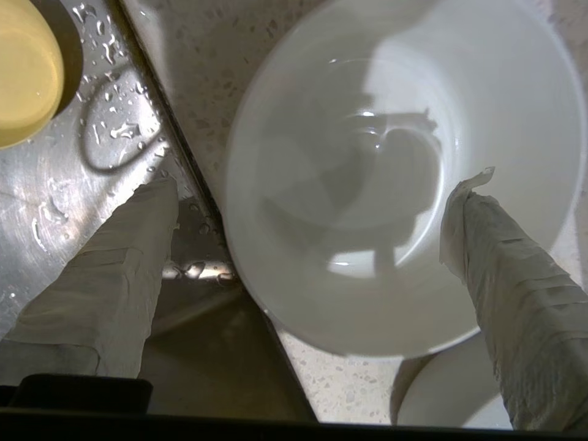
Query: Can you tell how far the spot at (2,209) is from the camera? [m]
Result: 0.333
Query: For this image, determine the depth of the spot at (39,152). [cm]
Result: 32.9
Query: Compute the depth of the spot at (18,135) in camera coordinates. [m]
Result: 0.309
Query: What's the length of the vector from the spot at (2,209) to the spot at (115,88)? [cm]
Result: 14.6
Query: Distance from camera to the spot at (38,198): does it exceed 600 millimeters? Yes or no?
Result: no
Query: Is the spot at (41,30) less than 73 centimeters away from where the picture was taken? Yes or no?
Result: yes
